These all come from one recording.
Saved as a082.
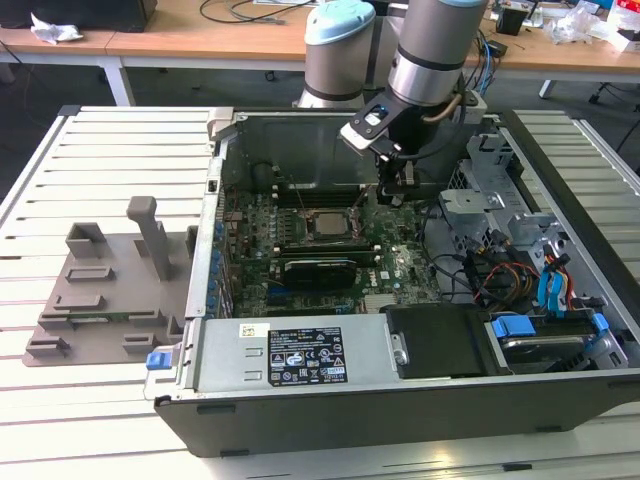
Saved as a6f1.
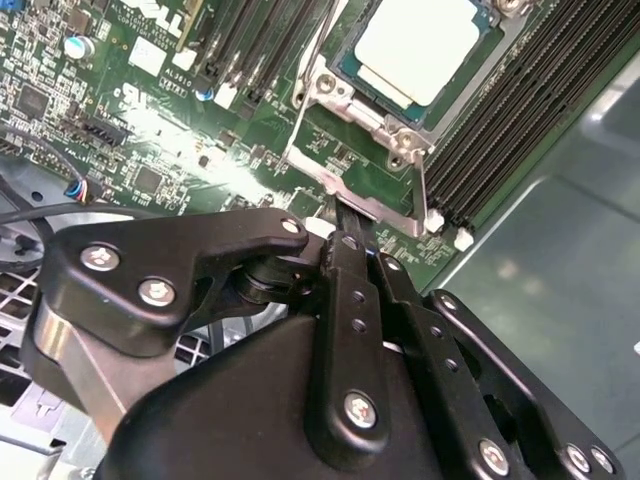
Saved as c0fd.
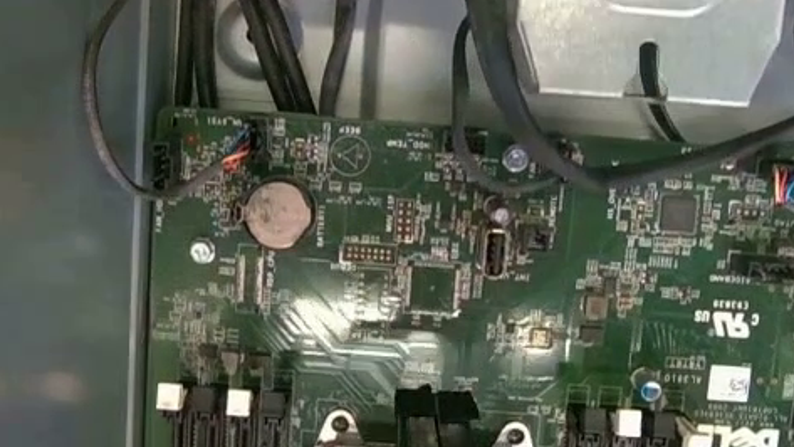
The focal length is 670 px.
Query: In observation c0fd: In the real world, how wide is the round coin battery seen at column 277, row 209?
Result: about 2.1 cm
